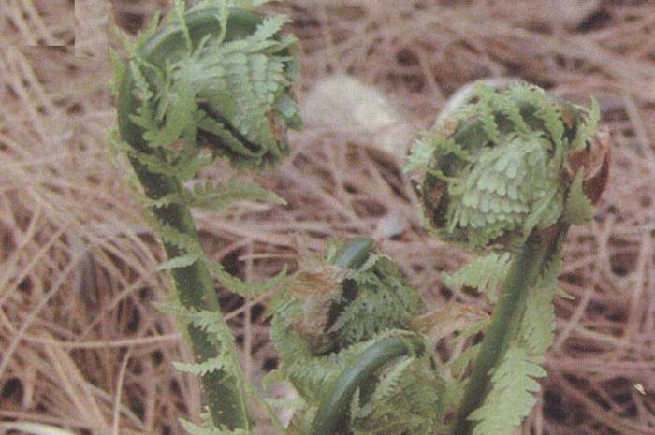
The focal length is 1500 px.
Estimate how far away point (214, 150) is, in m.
0.293
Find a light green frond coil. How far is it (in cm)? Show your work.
Pixel: (500, 166)
Endpoints: (427, 223), (595, 105)
Size in pixels = sqrt((595 - 427)^2 + (223 - 105)^2) = 205 px
Actual size ≈ 3.8 cm
Distance = focal length * actual size / size in pixels = 1500 * 3.8 / 205 = 27.8 cm
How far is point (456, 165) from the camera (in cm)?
28.2
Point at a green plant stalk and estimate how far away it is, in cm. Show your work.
Pixel: (181, 217)
Endpoints: (162, 32), (218, 425)
Size in pixels = sqrt((218 - 162)^2 + (425 - 32)^2) = 397 px
Actual size ≈ 8.2 cm
Distance = focal length * actual size / size in pixels = 1500 * 8.2 / 397 = 31.0 cm
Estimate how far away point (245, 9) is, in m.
0.288
